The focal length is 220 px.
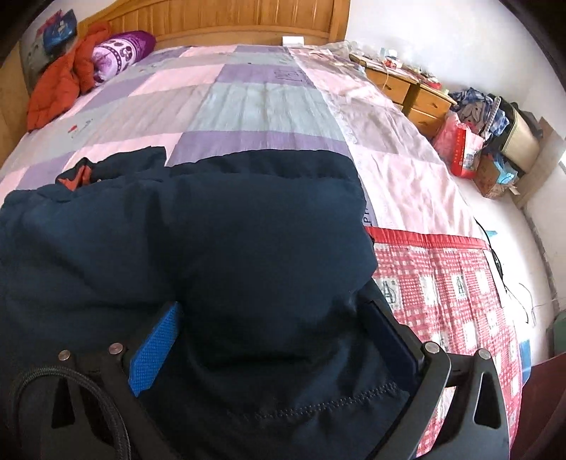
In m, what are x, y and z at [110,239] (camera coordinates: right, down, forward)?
(-0.114, 0.000, 0.115)

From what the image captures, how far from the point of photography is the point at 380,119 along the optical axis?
505mm

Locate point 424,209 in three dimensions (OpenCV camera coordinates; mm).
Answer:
(259, -54, 330)

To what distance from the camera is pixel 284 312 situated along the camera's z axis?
110 millimetres

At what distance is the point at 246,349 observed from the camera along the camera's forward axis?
0.354ft

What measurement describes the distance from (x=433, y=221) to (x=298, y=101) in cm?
42.4

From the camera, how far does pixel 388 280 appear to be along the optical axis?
0.782 feet

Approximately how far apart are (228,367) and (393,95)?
1679 mm

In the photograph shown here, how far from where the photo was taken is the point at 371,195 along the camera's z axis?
0.32m

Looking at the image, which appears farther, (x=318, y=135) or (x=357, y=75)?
(x=357, y=75)

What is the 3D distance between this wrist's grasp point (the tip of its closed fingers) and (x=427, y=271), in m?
0.24

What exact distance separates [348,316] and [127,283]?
0.457 feet

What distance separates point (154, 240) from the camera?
12.0 cm

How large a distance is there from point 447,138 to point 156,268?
2.08 meters

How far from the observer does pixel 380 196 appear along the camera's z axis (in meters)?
0.32

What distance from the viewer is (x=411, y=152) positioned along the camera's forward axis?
0.44 metres

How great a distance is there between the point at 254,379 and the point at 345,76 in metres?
1.03

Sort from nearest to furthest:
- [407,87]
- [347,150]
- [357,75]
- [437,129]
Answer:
[347,150] → [357,75] → [407,87] → [437,129]

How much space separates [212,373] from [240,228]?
0.09 meters

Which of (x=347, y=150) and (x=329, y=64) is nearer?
(x=347, y=150)

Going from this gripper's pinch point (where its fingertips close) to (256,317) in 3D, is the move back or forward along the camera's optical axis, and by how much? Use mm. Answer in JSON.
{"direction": "back", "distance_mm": 21}

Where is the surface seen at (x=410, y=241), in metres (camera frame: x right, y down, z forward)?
(0.189, 0.003, 0.279)

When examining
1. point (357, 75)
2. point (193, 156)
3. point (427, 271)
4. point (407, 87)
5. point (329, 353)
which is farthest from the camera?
point (407, 87)

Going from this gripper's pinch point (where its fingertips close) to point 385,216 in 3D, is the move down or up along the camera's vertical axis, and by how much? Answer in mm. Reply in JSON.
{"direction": "up", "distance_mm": 71}

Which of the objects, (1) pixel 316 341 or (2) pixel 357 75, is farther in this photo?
(2) pixel 357 75

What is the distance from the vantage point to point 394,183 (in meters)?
0.35

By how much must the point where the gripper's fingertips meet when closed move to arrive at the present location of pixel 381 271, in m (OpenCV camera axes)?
(0.122, 0.003, 0.114)
